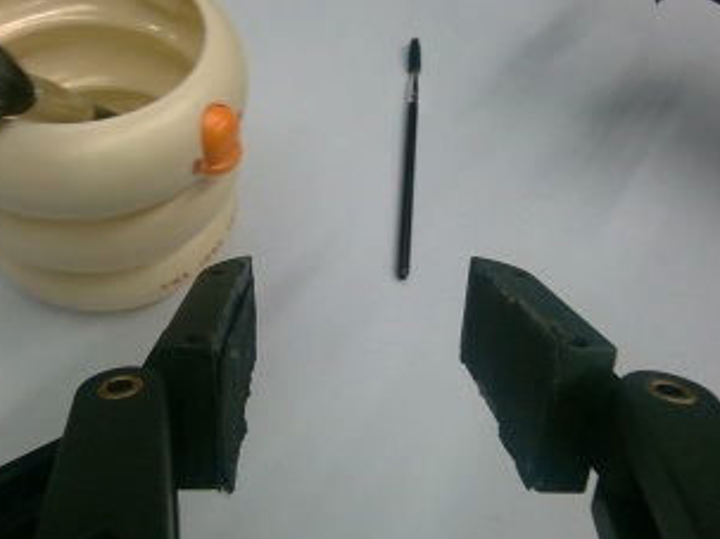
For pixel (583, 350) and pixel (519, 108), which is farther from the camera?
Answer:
That's pixel (519, 108).
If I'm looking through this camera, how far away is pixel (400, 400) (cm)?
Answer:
Approximately 22 centimeters.
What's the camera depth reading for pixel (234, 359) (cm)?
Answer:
Its depth is about 8 centimeters.
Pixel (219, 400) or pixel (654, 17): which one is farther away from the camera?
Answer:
Pixel (654, 17), by depth.
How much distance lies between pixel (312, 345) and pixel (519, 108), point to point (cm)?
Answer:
My estimate is 21 centimeters.
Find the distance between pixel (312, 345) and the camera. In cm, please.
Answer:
Estimated at 22 centimeters.
